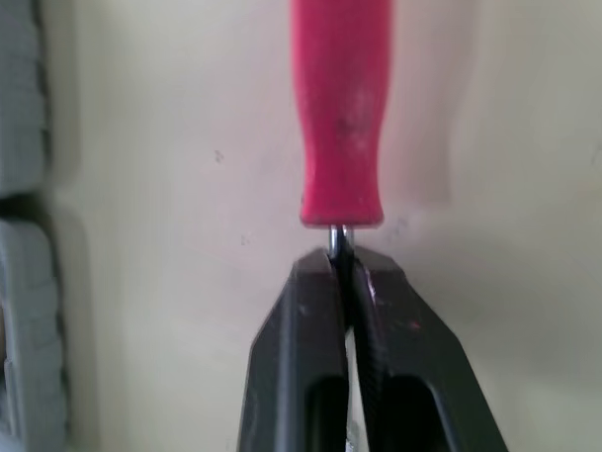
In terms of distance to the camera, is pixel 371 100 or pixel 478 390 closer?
pixel 478 390

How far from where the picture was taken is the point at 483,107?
0.094m

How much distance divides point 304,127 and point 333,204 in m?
0.018

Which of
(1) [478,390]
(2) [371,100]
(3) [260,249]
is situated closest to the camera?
(1) [478,390]

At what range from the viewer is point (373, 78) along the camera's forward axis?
7.9 cm

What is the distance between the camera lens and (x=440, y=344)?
6.4 cm

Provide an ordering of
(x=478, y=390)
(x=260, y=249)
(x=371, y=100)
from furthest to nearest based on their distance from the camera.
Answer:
1. (x=260, y=249)
2. (x=371, y=100)
3. (x=478, y=390)

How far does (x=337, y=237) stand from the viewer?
0.290ft

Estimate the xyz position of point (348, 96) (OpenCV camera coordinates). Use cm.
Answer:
(1.0, -2.6, 7.9)

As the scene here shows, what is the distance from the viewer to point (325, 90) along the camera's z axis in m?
0.079

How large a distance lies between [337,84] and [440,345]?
5.3 centimetres

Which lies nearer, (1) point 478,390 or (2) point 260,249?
(1) point 478,390

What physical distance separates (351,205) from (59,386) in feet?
0.570

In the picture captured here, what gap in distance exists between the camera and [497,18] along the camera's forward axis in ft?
0.293

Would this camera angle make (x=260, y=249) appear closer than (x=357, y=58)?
No

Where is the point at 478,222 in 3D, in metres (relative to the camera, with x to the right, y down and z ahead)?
(0.046, -0.001, 0.098)

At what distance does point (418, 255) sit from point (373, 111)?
0.044 metres

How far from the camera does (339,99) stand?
0.079 metres

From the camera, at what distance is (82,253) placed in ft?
0.560

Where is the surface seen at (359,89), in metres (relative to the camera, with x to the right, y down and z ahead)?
(0.012, -0.028, 0.079)

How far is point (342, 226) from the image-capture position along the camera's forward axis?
85mm
